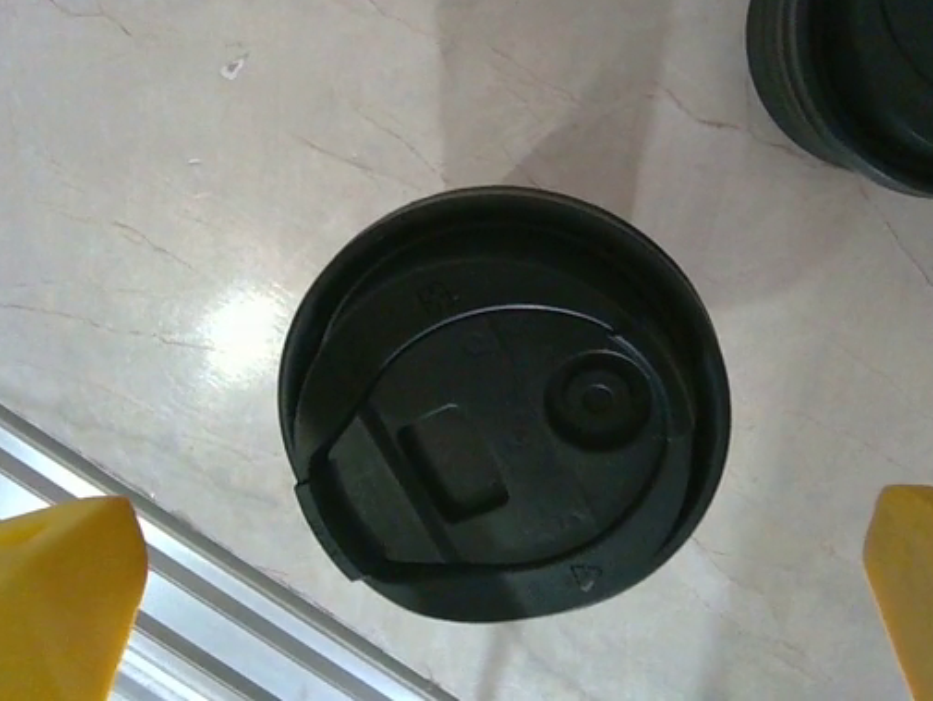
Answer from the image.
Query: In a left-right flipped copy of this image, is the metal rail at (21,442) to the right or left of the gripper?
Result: right
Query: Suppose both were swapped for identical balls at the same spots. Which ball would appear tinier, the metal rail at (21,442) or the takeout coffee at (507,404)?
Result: the metal rail
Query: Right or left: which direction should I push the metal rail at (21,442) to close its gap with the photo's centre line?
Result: right
